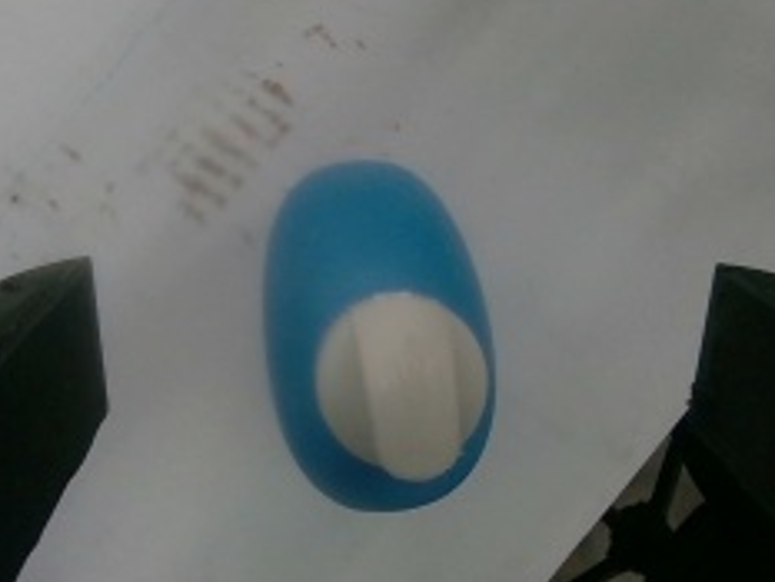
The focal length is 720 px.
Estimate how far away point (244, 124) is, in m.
0.325
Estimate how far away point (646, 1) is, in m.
0.336
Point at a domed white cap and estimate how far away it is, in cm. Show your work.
Location: (404, 370)
Opposite edges: (322, 343), (477, 420)
Size in the image = √((477 − 322)² + (420 − 343)²) = 173 px
Real size ≈ 3.2 cm
Distance from the camera = focal length × real size ÷ size in the image = 720 × 3.2 ÷ 173 = 13.3 cm
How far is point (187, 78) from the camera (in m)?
0.324
